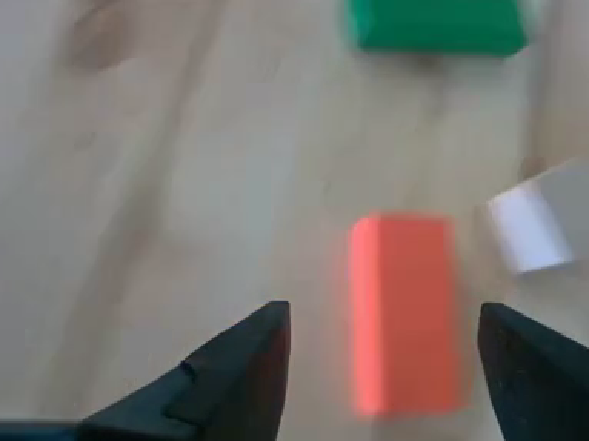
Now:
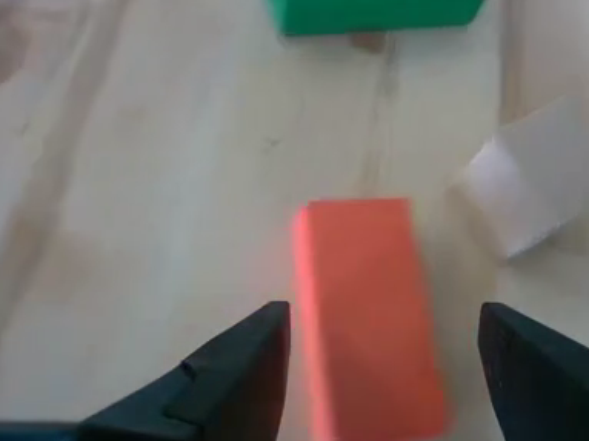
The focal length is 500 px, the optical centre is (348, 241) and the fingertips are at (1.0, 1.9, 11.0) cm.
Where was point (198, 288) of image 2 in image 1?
[276, 279]
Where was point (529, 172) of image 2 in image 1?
[550, 215]
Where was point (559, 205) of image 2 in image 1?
[567, 246]
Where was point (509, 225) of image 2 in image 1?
[525, 252]
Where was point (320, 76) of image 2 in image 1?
[382, 91]
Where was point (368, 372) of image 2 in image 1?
[411, 356]
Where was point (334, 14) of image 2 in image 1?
[403, 36]
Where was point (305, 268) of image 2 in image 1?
[366, 271]
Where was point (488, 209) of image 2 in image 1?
[510, 237]
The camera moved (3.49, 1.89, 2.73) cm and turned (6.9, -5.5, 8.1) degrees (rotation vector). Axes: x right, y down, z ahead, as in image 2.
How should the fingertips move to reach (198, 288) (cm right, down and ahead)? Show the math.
Same point in image 1: (276, 279)
Lens distortion: small
Without the rotation = (276, 279) rotated by (-6.9, 5.5, -8.1) degrees = (334, 346)
Disparity in x = 334 - 198 = 136 px
Pixels from centre = 334 - 348 = -14 px
Depth = (focal length · move right - pixels from centre · move ahead) / disparity = (500 · 3.49 - (-14) · 2.73) / 136 = (1745 - (-38.22)) / 136 = 1783.22 / 136 = 13.1 cm
Right of the camera = (x - centre x) · depth / focal length = (198 - 348) · 13.1 / 500 = -3.9 cm
Down from the camera = (y - centre y) · depth / focal length = (288 - 241) · 13.1 / 500 = 1.2 cm
Offset = (right, down, depth) - fingertips = (-3.9, 1.2, 13.1) - (1.0, 1.9, 11.0) = (-4.9, -0.7, 2.1) cm
Between the fingers? no
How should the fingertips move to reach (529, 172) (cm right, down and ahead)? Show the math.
Same point in image 1: (550, 215)
Lens distortion: small
Without the rotation = (550, 215) rotated by (-6.9, 5.5, -8.1) degrees = (606, 242)
Disparity in x = 606 - 529 = 77 px
Pixels from centre = 606 - 348 = 258 px
Depth = (focal length · move right - pixels from centre · move ahead) / disparity = (500 · 3.49 - 258 · 2.73) / 77 = (1745 - 704.34) / 77 = 1040.66 / 77 = 13.5 cm
Right of the camera = (x - centre x) · depth / focal length = (529 - 348) · 13.5 / 500 = 4.9 cm
Down from the camera = (y - centre y) · depth / focal length = (172 - 241) · 13.5 / 500 = -1.9 cm
Offset = (right, down, depth) - fingertips = (4.9, -1.9, 13.5) - (1.0, 1.9, 11.0) = (3.9, -3.8, 2.5) cm
Between the fingers? no
